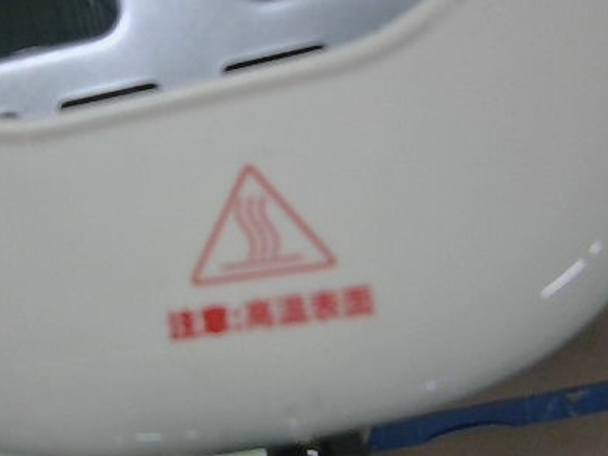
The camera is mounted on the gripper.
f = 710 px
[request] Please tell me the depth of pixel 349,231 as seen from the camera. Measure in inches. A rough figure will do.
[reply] Approx. 3 inches
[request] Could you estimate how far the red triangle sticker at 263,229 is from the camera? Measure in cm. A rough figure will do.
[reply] Approx. 9 centimetres
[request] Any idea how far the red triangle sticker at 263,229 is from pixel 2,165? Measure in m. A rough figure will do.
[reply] Approx. 0.03 metres
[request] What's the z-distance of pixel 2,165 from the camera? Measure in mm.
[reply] Approx. 88 millimetres
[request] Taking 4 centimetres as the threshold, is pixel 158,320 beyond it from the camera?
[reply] Yes
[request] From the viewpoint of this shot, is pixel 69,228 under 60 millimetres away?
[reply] No
